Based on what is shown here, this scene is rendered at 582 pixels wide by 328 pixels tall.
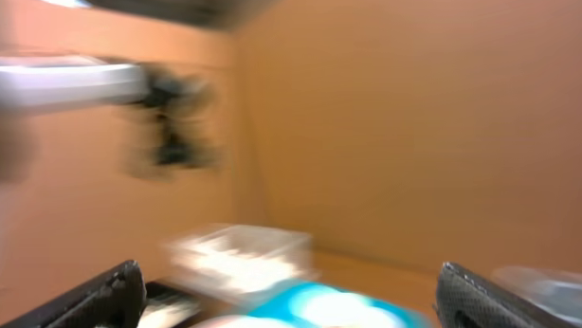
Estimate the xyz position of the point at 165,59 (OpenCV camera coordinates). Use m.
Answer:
(-0.411, -0.342, 1.000)

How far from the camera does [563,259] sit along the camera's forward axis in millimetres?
496

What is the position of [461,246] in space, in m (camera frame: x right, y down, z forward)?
(0.336, 0.162, 0.605)

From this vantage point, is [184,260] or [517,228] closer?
[517,228]

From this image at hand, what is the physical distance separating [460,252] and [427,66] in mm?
372

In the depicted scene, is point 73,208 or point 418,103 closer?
point 418,103

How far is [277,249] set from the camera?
2.670 feet

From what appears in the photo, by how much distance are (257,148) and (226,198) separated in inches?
10.46

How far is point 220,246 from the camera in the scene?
37.35 inches

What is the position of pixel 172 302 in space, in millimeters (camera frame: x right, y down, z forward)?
(-275, 321, 703)

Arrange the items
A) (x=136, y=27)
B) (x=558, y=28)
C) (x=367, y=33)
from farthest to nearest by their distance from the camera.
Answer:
1. (x=136, y=27)
2. (x=367, y=33)
3. (x=558, y=28)

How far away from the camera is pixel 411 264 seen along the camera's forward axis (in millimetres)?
688

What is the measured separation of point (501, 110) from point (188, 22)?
1026 mm

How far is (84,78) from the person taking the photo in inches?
17.11

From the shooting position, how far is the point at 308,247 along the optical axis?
91.7 centimetres

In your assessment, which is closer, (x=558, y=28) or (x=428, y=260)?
(x=558, y=28)

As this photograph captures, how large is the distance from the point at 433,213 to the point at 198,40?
3.037ft

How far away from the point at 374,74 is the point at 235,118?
548 millimetres

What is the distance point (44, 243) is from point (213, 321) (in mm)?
524

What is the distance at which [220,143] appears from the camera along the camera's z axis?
3.773ft

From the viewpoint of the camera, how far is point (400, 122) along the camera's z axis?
2.131ft

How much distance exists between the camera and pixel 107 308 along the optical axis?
3.00 inches

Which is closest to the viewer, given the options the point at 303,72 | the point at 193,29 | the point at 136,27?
the point at 303,72
